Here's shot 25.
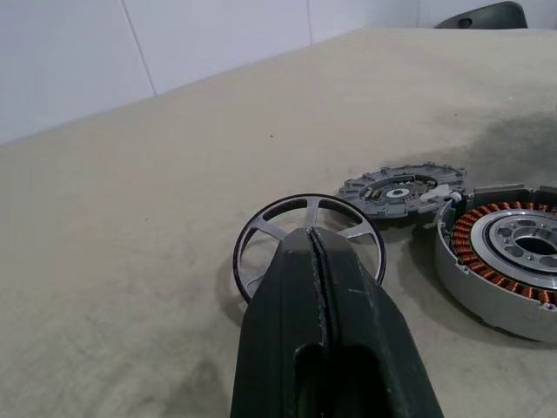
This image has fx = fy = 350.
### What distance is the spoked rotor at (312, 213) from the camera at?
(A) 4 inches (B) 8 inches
(B) 8 inches

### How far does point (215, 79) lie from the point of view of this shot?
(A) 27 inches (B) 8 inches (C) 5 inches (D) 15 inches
(A) 27 inches

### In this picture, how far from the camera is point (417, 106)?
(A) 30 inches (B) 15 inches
(B) 15 inches

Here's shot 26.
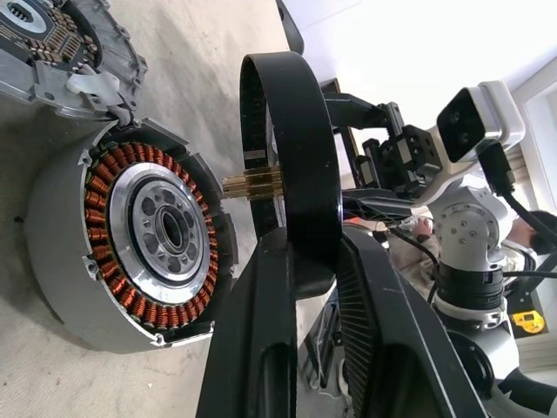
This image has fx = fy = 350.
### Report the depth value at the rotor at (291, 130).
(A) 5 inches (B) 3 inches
(B) 3 inches

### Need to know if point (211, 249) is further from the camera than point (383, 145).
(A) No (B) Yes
(A) No

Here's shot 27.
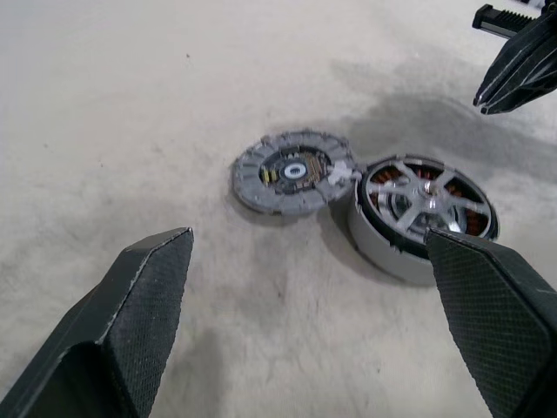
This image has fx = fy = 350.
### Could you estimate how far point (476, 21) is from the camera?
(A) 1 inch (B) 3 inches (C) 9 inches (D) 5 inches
(C) 9 inches

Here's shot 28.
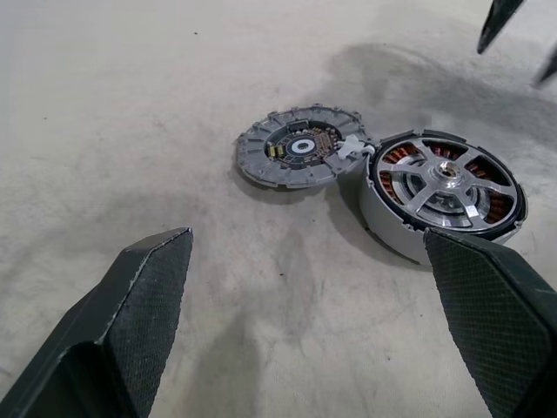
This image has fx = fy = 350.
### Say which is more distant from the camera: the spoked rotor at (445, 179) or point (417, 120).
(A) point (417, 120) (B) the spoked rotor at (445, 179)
(A) point (417, 120)

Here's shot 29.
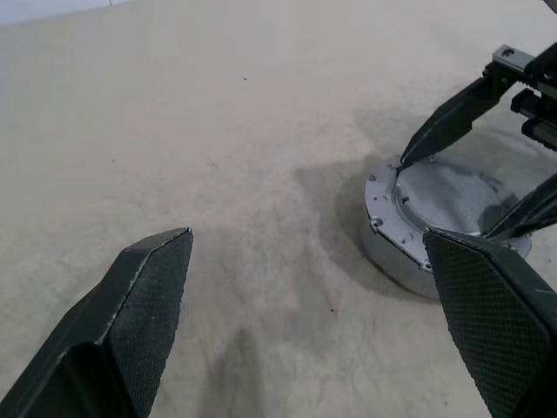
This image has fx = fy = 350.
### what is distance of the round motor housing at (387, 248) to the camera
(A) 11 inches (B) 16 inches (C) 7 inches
(C) 7 inches

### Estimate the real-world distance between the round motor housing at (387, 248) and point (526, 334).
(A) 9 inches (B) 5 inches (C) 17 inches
(B) 5 inches

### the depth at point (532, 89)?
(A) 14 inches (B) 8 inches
(B) 8 inches

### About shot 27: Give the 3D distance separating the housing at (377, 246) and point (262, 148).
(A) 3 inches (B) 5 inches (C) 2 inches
(B) 5 inches

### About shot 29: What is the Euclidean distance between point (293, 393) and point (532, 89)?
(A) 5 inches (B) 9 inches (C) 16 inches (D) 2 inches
(B) 9 inches

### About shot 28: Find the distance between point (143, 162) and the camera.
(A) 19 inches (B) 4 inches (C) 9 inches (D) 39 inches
(C) 9 inches

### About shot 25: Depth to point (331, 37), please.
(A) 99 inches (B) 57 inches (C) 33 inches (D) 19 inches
(C) 33 inches

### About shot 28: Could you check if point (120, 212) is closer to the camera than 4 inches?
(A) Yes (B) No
(B) No

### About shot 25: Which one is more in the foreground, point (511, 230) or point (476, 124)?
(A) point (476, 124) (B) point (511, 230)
(B) point (511, 230)

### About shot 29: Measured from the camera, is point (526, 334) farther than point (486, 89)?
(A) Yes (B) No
(B) No

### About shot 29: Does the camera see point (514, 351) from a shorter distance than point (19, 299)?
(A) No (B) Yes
(B) Yes

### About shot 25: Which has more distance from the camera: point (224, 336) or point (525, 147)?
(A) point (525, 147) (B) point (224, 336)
(A) point (525, 147)

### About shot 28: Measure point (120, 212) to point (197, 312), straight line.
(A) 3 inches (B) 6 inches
(A) 3 inches

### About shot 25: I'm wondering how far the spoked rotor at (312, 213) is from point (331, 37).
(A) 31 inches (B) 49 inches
(A) 31 inches

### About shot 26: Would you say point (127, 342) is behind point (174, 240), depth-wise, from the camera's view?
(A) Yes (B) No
(B) No

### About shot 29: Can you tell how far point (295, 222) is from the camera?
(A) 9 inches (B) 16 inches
(A) 9 inches

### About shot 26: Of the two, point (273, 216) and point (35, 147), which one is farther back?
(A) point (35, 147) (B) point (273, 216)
(B) point (273, 216)

